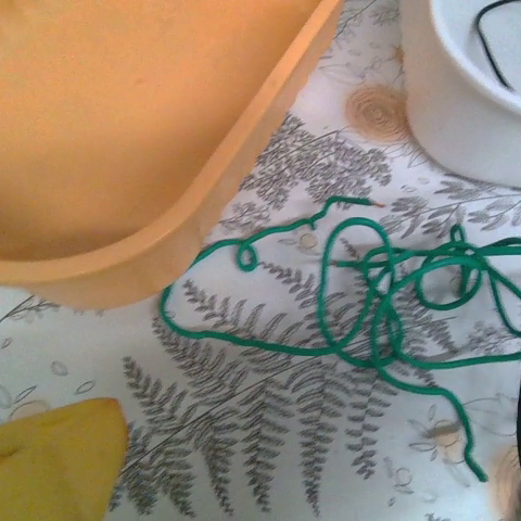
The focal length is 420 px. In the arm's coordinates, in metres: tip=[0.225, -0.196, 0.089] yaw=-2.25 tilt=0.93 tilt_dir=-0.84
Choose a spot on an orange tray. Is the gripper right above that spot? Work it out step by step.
Orange tray: at (134, 130)
Spot straight below the gripper: (290, 438)
Gap right in the image: about -0.078 m
Gap up in the image: about 0.133 m
Image right, in the arm's axes = (cos(yaw), sin(yaw)) = (cos(-2.25), sin(-2.25)) = (-0.628, -0.778)
Image up, in the arm's axes = (-sin(yaw), cos(yaw)) = (0.778, -0.628)
Move = gap right * image right + gap up * image up = -0.078 * (-0.628, -0.778) + 0.133 * (0.778, -0.628) = (0.152, -0.023) m
New position = tip + move = (0.225, -0.196) + (0.152, -0.023) = (0.377, -0.219) m
Distance to move = sqrt(0.152^2 + (-0.023)^2) = 0.154 m
Lined up (within 0.02 m)? 0.154 >= 0.02, so no
